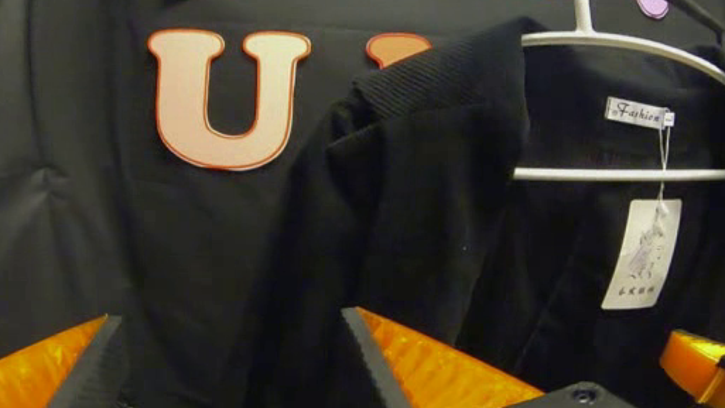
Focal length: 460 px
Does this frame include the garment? yes
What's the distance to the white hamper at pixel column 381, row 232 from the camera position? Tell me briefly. I can't answer that: there isn't a white hamper in the photo.
